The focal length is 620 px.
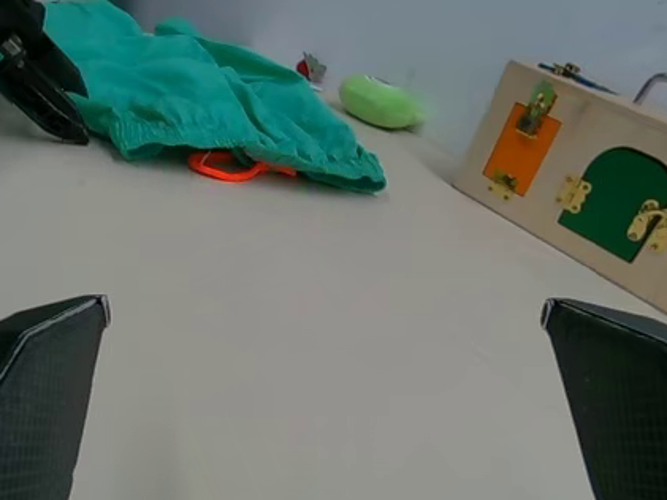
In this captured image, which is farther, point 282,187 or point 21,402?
point 282,187

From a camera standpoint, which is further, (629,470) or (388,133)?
(388,133)

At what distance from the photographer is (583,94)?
53.4cm

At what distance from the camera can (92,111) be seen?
0.418 m

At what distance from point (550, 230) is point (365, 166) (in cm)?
18.0

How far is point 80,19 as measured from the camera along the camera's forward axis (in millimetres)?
547

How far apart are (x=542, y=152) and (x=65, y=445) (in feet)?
1.767

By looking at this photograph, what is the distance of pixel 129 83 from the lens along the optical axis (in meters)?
0.478

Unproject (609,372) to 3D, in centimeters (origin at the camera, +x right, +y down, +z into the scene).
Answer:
(3.7, 1.6, 8.4)

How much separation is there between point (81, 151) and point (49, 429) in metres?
0.411

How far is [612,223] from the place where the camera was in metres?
0.521

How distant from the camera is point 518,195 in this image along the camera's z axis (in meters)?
0.577

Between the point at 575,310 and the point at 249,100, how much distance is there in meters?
0.451

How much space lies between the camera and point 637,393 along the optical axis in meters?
0.077

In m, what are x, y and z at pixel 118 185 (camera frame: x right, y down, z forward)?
(-0.144, -0.043, 0.409)

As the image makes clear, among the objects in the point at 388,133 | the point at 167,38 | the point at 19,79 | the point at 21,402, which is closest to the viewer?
the point at 21,402

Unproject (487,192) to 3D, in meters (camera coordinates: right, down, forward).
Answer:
(0.143, -0.054, 0.597)

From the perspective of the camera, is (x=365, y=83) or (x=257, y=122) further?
(x=365, y=83)

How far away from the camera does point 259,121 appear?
50.3 centimetres

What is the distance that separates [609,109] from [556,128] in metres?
0.044

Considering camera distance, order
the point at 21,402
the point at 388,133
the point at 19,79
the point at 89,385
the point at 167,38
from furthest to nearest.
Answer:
the point at 388,133, the point at 167,38, the point at 19,79, the point at 89,385, the point at 21,402

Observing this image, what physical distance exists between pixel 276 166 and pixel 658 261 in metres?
0.307

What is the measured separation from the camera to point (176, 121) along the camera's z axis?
0.435m
